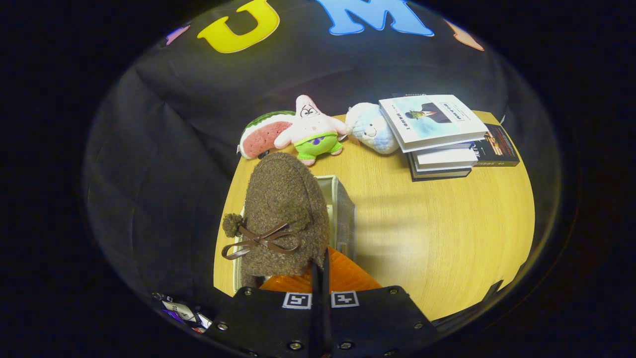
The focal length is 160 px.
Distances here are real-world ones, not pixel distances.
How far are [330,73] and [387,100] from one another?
0.257 meters

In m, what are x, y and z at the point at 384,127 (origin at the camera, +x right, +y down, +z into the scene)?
(0.155, -0.167, 0.366)

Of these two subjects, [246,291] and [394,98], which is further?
[394,98]

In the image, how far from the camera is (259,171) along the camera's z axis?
0.490 ft

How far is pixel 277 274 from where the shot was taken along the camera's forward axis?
9.3cm

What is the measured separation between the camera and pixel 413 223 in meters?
0.331

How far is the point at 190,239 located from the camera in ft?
2.059

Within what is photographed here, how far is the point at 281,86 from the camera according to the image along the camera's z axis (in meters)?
0.498

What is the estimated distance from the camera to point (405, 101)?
0.325 m

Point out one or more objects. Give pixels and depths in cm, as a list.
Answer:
- watermelon slice (261, 136): 52.0 cm

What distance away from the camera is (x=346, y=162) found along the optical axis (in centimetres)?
47.4

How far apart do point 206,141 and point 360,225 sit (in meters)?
1.025

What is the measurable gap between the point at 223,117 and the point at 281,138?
18.85 inches

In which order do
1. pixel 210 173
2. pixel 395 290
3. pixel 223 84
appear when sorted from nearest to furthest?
pixel 395 290 → pixel 223 84 → pixel 210 173

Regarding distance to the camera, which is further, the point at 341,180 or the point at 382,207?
the point at 341,180

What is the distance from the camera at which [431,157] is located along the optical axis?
1.004 ft

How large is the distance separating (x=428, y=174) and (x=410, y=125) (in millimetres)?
144

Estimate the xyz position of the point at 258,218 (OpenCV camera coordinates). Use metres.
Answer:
(-0.052, 0.031, 0.123)
